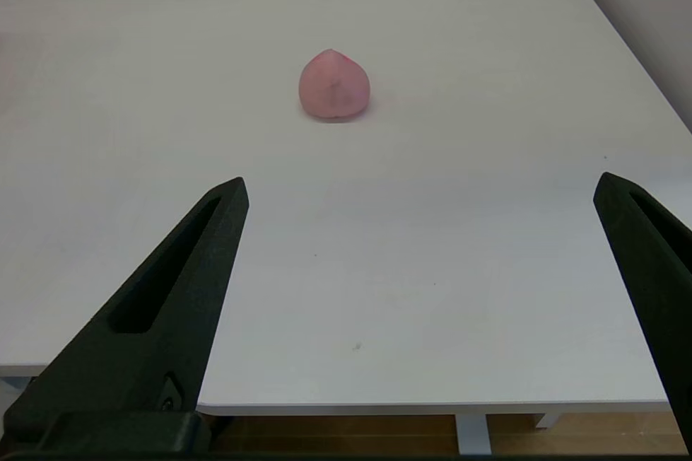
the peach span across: 6.4 cm
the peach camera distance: 39.5 cm
